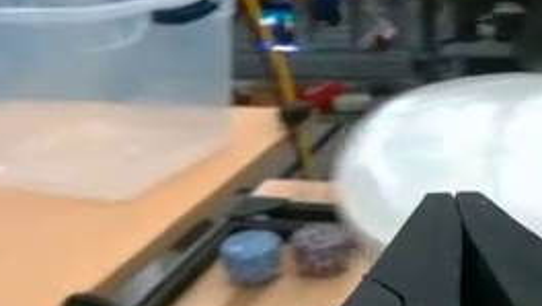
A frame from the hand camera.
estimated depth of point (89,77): 0.85 m.
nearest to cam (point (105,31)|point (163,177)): Point (105,31).
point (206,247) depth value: 0.74 m.
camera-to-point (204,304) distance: 0.66 m.
